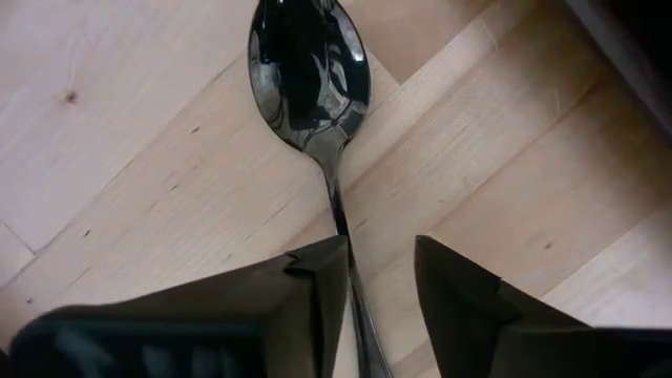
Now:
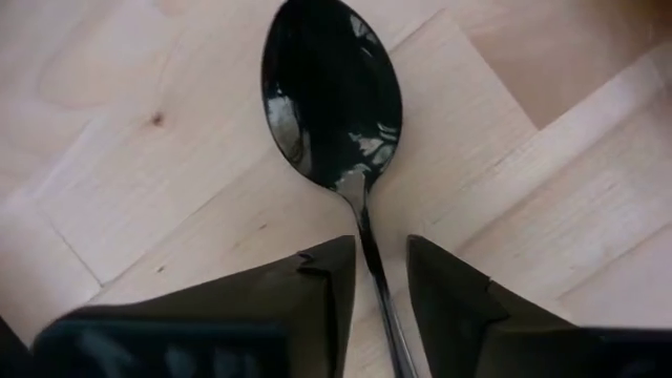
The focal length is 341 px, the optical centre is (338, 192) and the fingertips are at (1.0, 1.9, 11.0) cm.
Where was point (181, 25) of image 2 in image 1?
[85, 11]
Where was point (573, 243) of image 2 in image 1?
[439, 180]
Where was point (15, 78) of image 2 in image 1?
out of view
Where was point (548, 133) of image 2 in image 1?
[408, 87]
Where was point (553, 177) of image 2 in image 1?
[417, 124]
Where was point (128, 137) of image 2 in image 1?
[45, 114]
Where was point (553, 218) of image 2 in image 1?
[421, 160]
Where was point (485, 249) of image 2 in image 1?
[367, 190]
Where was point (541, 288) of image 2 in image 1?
[417, 221]
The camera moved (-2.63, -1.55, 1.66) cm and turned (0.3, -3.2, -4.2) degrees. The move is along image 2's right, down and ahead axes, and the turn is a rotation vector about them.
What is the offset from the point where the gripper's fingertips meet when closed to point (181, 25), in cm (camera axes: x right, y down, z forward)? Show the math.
Match in image 1: (85, 11)
Lens distortion: small
Corrected for the turn = (85, 11) rotated by (-0.3, 3.2, 4.2) degrees = (127, 3)
Disparity in x = 127 - 181 = -54 px
Pixels from centre = 127 - 338 = -211 px
Depth = (focal length * move right - pixels from centre * move ahead) / disparity = (341 * (-2.63) - (-211) * 1.66) / (-54) = (-896.83 - (-350.26)) / (-54) = -546.57 / (-54) = 10.1 cm
Right of the camera = (x - centre x) * depth / focal length = (181 - 338) * 10.1 / 341 = -4.7 cm
Down from the camera = (y - centre y) * depth / focal length = (25 - 192) * 10.1 / 341 = -4.9 cm
Offset = (right, down, depth) - fingertips = (-4.7, -4.9, 10.1) - (1.0, 1.9, 11.0) = (-5.7, -6.8, -0.9) cm
Between the fingers? no
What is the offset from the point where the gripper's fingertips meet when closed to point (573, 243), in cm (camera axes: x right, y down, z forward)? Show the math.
Match in image 1: (439, 180)
Lens distortion: small
Corrected for the turn = (439, 180) rotated by (-0.3, 3.2, 4.2) degrees = (461, 190)
Disparity in x = 461 - 573 = -112 px
Pixels from centre = 461 - 338 = 123 px
Depth = (focal length * move right - pixels from centre * move ahead) / disparity = (341 * (-2.63) - 123 * 1.66) / (-112) = (-896.83 - 204.18) / (-112) = -1101.01 / (-112) = 9.8 cm
Right of the camera = (x - centre x) * depth / focal length = (573 - 338) * 9.8 / 341 = 6.8 cm
Down from the camera = (y - centre y) * depth / focal length = (243 - 192) * 9.8 / 341 = 1.5 cm
Offset = (right, down, depth) - fingertips = (6.8, 1.5, 9.8) - (1.0, 1.9, 11.0) = (5.8, -0.4, -1.2) cm
Between the fingers? no
